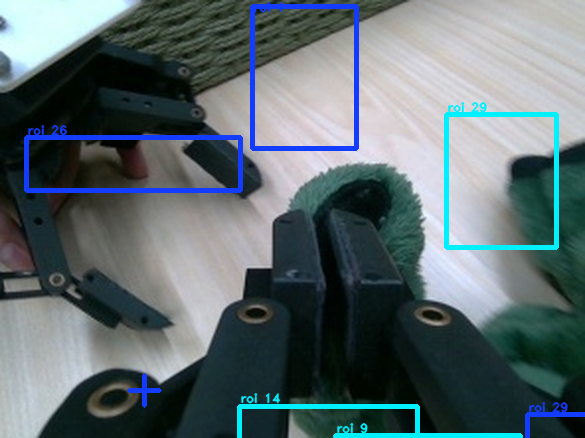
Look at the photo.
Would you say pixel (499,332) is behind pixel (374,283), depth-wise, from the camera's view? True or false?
true
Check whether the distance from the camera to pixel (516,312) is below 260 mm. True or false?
true
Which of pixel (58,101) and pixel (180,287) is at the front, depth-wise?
Pixel (58,101) is in front.
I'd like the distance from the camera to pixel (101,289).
The camera is 165 mm from pixel (101,289).
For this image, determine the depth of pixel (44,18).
Close to 125 mm.
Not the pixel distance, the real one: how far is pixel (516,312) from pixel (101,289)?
Close to 152 mm.
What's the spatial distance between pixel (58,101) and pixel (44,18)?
Around 51 mm, point to point.
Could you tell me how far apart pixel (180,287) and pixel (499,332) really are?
That's roughly 136 mm.
